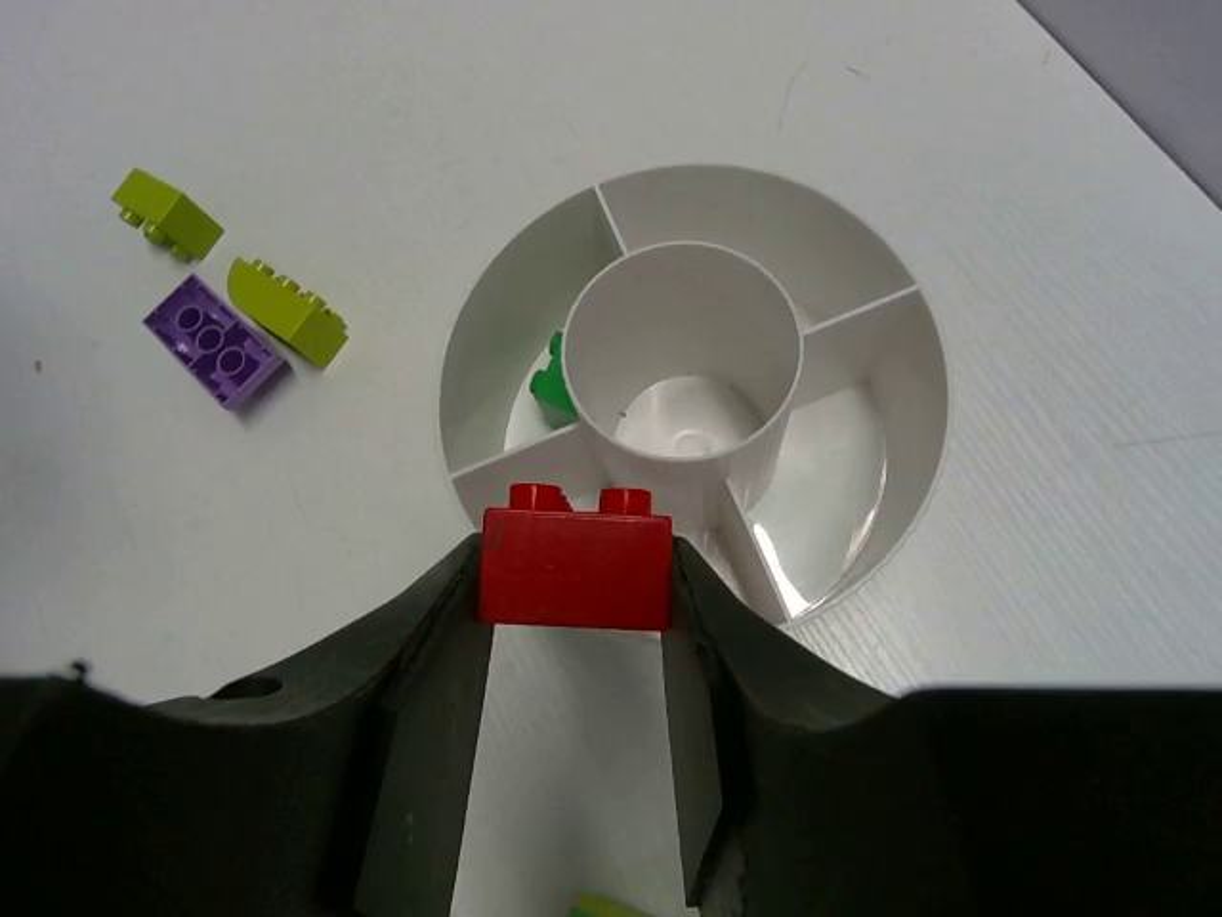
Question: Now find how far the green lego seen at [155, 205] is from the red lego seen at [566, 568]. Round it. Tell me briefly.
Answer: Looks like 13 inches.

